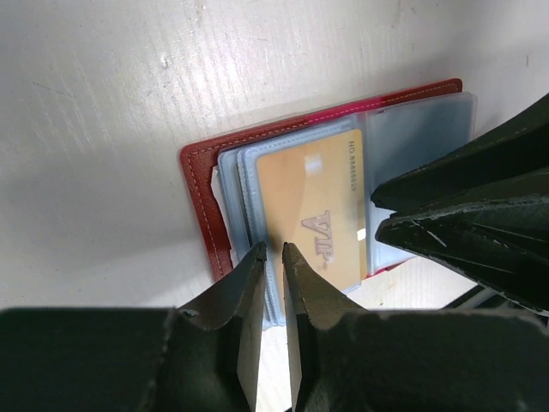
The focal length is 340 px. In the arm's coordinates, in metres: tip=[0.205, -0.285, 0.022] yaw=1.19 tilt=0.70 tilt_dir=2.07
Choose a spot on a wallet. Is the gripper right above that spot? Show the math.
Wallet: at (199, 156)
Where the gripper would land: (264, 242)
Error right in the image ≈ -0.025 m
Error up in the image ≈ 0.042 m
Image right, in the arm's axes = (cos(yaw), sin(yaw)) = (cos(1.19), sin(1.19)) = (0.372, 0.928)
Image up, in the arm's axes = (-sin(yaw), cos(yaw)) = (-0.928, 0.372)
Move = error right × image right + error up × image up = -0.025 × (0.372, 0.928) + 0.042 × (-0.928, 0.372) = (-0.048, -0.008) m
Target = tip + move = (0.205, -0.285) + (-0.048, -0.008) = (0.157, -0.293) m
Distance to move = √((-0.048)² + (-0.008)²) = 0.049 m
Lined up (within 0.02 m)? 0.049 ≥ 0.02, so no
